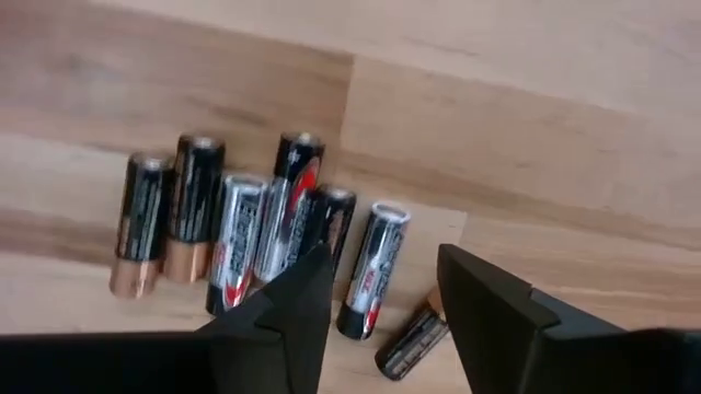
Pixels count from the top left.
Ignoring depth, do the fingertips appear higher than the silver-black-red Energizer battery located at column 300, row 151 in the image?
no
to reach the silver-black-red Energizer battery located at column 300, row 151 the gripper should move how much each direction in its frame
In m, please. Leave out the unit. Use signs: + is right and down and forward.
[-0.028, -0.030, 0.013]
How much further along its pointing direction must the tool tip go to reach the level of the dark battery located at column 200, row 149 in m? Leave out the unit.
0.011
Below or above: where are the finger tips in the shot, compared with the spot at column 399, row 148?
below
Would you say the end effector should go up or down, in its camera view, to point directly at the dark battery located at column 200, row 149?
up
